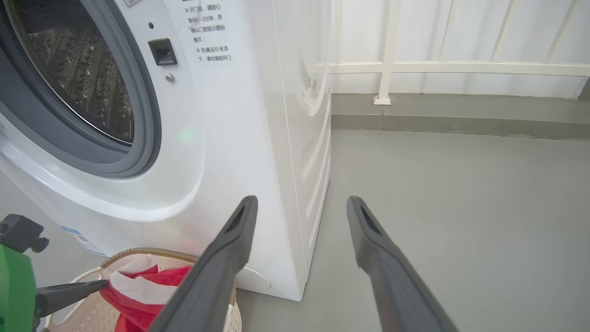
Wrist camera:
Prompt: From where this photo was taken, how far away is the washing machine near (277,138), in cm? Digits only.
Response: 24

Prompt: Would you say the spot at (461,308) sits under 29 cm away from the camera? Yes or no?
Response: No.

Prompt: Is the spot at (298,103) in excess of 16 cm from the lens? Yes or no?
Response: Yes.

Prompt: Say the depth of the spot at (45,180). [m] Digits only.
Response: 0.41

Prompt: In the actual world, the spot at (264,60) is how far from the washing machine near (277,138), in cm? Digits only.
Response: 8

